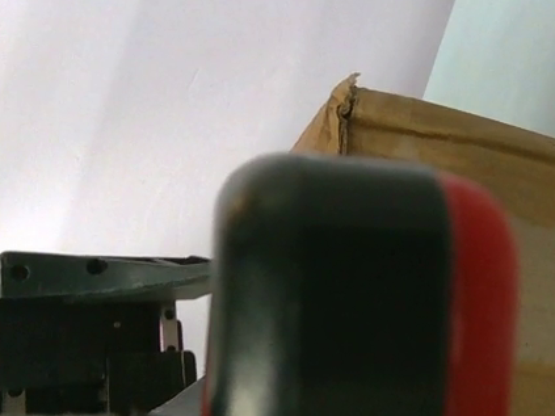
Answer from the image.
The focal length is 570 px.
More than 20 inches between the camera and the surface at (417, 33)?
yes
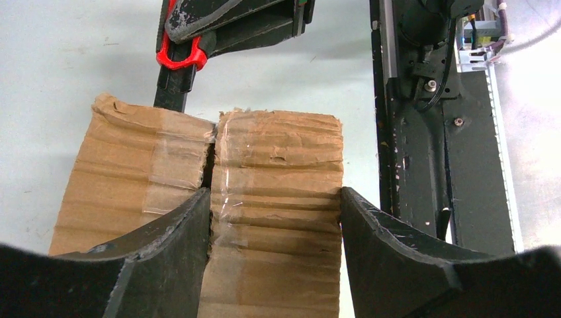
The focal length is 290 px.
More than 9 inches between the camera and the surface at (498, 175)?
yes
